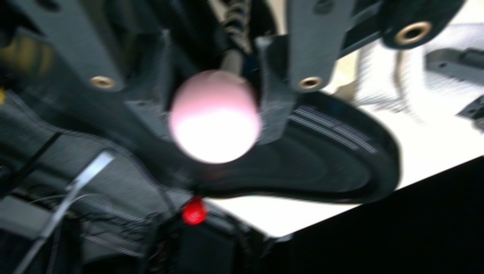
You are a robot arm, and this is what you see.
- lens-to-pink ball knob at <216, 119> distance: 7.5 cm
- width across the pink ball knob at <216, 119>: 2.9 cm
